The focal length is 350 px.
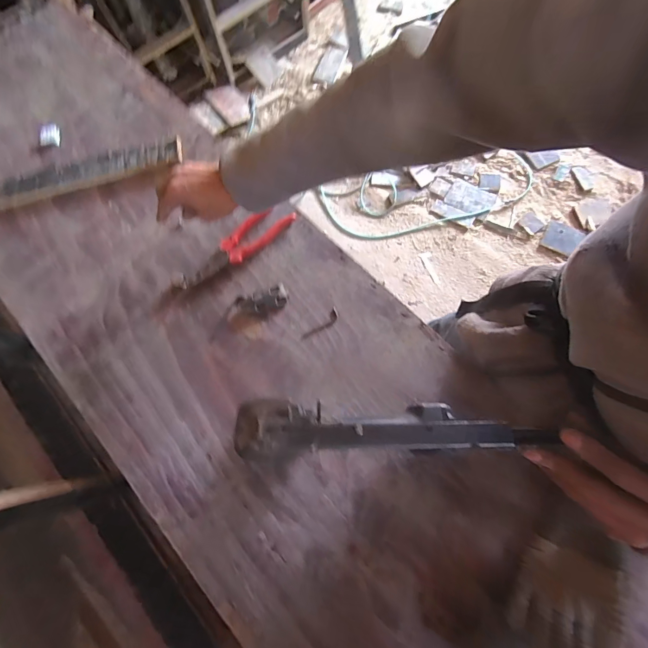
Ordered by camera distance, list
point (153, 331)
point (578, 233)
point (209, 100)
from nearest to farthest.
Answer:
point (153, 331)
point (578, 233)
point (209, 100)

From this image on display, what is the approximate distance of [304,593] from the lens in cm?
42.3

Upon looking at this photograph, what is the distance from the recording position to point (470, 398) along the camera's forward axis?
47.0 centimetres

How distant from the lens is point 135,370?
0.521m

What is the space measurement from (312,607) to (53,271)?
0.613 m

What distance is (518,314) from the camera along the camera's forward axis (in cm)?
43.6

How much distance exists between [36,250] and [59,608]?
0.594 meters

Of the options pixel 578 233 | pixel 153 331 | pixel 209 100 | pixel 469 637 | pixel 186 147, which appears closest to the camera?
pixel 469 637

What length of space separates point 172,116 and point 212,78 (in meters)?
1.493

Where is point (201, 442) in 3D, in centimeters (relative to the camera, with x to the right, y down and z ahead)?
(-16.7, 16.2, 48.1)

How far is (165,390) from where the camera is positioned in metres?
0.502

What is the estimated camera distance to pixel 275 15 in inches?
73.56

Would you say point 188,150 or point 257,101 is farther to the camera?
point 257,101

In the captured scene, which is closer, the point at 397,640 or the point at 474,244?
the point at 397,640

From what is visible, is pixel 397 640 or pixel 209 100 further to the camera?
pixel 209 100

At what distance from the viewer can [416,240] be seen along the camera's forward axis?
1.527 meters

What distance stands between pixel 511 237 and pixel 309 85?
4.208 feet

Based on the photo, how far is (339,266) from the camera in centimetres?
54.5

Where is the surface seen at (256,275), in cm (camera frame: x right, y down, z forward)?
(-10.5, -7.5, 54.5)

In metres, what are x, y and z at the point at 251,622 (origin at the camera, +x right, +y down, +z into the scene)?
(-0.086, 0.354, 0.416)

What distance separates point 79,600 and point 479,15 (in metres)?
0.957

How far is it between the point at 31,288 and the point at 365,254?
1.181m

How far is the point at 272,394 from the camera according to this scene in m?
0.494
